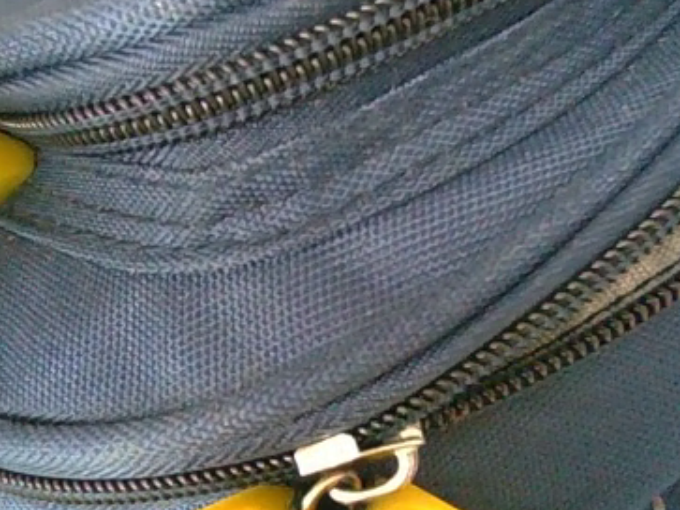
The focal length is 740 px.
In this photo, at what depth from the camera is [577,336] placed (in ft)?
0.308

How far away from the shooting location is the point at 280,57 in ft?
0.264

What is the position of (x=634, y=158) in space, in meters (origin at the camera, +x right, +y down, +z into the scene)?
(0.036, -0.012, 0.092)

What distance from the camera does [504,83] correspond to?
0.301 feet

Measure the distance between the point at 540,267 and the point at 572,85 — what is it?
0.079 feet

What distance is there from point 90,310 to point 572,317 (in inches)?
2.33

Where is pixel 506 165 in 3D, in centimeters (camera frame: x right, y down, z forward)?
(2.0, -1.1, 9.1)

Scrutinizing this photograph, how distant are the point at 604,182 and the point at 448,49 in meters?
0.025

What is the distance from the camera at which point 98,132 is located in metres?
0.087

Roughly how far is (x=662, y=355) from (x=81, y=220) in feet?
0.271

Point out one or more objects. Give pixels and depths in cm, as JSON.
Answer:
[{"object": "metal zipper slider", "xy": [356, 464], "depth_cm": 8.4}]

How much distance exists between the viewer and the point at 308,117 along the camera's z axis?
87 millimetres

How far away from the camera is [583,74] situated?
9.5 centimetres

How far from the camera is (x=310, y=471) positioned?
3.21 inches

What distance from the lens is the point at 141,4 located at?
0.256 feet
